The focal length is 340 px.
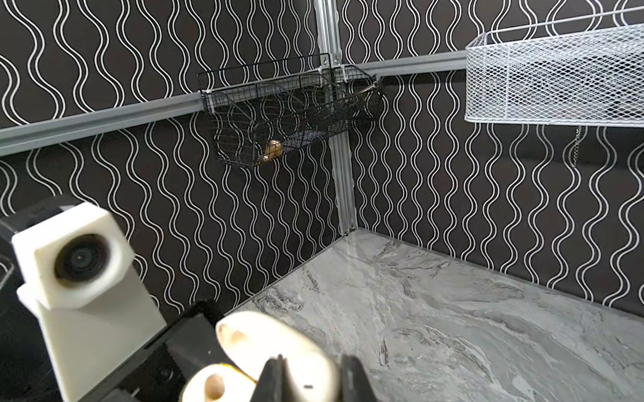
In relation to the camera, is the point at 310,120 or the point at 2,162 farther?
the point at 310,120

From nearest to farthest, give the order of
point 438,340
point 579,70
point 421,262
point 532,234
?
point 579,70 → point 438,340 → point 532,234 → point 421,262

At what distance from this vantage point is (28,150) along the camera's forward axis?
45.5 cm

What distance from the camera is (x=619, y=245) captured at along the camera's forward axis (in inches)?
22.53

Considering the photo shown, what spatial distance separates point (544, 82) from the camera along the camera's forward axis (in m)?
0.45

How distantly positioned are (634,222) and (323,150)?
617mm

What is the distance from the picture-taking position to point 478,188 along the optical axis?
70.6 centimetres

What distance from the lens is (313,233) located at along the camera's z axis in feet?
3.00

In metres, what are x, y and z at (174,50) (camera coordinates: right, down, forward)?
(-0.258, -0.248, 0.572)

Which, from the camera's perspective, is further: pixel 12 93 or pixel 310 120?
pixel 310 120

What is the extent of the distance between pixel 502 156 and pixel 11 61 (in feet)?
2.60

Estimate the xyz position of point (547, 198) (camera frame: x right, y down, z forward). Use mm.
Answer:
(405, -6, 624)

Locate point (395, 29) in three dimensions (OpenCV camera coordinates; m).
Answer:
(0.156, -0.345, 0.714)

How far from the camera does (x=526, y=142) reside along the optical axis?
620 mm

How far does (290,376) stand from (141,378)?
0.10 m

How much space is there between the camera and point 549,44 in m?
0.45

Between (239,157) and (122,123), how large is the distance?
0.23m

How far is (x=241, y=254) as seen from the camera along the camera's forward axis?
757mm

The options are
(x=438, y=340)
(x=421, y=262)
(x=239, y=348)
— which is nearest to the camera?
(x=239, y=348)

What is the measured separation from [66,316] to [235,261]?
2.022 feet

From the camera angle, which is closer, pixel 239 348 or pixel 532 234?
pixel 239 348

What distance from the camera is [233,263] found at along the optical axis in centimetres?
74.6

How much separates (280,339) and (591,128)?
2.101 feet
